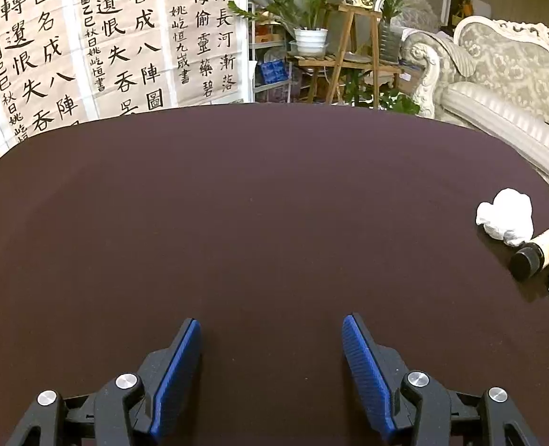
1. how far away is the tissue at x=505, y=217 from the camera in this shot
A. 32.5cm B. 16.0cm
B. 16.0cm
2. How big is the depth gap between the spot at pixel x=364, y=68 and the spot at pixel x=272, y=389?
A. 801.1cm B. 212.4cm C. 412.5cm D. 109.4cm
D. 109.4cm
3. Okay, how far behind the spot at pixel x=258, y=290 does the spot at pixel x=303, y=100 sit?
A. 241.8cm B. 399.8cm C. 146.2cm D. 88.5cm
C. 146.2cm
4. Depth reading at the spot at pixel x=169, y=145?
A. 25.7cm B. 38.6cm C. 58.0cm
A. 25.7cm
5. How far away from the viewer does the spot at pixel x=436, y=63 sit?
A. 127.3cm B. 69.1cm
A. 127.3cm
